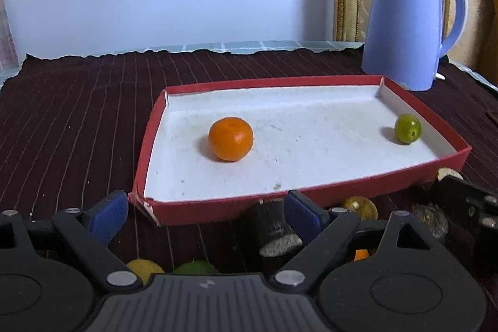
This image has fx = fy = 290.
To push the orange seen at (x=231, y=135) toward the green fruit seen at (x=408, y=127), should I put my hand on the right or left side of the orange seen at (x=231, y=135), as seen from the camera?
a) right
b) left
b

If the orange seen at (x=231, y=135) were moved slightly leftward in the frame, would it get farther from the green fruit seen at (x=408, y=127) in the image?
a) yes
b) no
a

